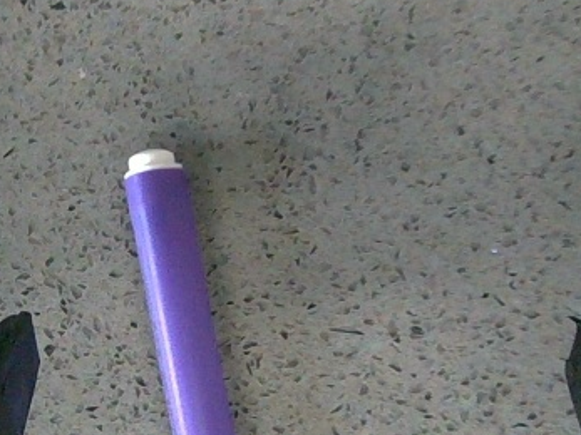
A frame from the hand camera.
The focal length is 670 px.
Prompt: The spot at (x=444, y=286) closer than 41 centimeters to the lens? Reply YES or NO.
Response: YES.

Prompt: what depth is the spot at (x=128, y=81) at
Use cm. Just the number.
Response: 17.6

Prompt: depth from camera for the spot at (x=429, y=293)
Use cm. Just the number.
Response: 16.9

